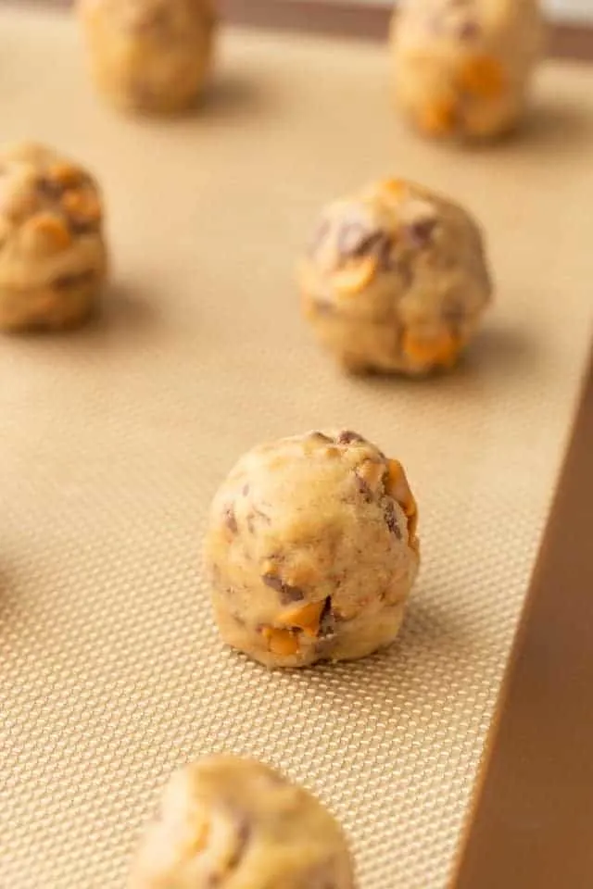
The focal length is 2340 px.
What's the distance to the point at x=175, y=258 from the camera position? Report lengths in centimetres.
53.3 centimetres

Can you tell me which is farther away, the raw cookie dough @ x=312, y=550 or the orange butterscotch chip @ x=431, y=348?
the orange butterscotch chip

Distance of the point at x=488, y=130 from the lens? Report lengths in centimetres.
58.0 centimetres

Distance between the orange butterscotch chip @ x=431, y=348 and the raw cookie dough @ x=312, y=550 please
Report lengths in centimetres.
9.5 centimetres

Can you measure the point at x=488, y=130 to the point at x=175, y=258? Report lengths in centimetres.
9.5 centimetres

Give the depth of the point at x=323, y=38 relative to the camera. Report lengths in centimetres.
64.1 centimetres

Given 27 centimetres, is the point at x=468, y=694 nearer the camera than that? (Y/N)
N

